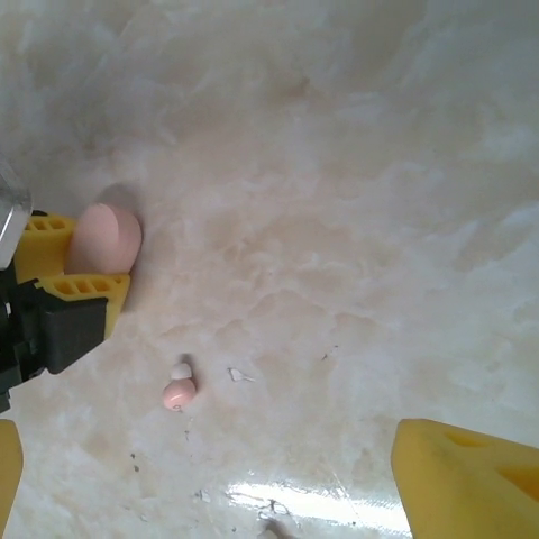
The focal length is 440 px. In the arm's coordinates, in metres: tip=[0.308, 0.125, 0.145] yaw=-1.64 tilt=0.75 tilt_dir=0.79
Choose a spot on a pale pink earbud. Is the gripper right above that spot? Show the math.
Pale pink earbud: pixel (179, 392)
Going straight down, the gripper lands at: (375, 353)
Offset right in the picture ≈ -0.105 m
Offset up in the picture ≈ -0.029 m
Picture right, in the arm's axes = (cos(yaw), sin(yaw)) = (cos(-1.64), sin(-1.64)) = (-0.069, -0.998)
Picture up, in the arm's axes = (-sin(yaw), cos(yaw)) = (0.998, -0.069)
Move = offset right × picture right + offset up × picture up = -0.105 × (-0.069, -0.998) + (-0.029) × (0.998, -0.069) = (-0.022, 0.107) m
Goal = tip + move = (0.308, 0.125) + (-0.022, 0.107) = (0.286, 0.232) m
Length of the move = √((-0.022)² + 0.107²) = 0.109 m
Lined up (within 0.02 m)? 0.109 ≥ 0.02, so no
